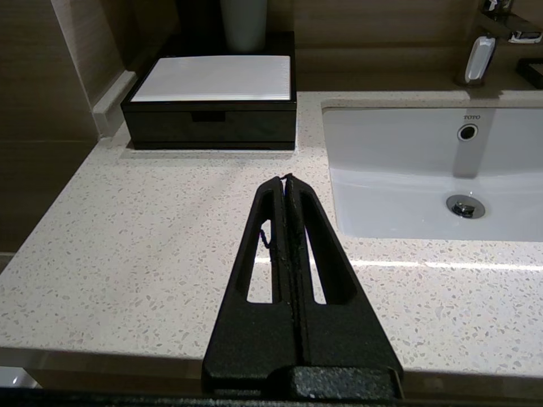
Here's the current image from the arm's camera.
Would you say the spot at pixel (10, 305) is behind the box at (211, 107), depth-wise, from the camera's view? no
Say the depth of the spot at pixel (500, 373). approx. 26.1 centimeters
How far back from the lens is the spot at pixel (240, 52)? approx. 55.5 centimeters
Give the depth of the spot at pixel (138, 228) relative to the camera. approx. 37.1 centimeters
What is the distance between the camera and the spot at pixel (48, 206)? approx. 59.6 centimeters
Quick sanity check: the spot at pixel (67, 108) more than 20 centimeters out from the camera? yes
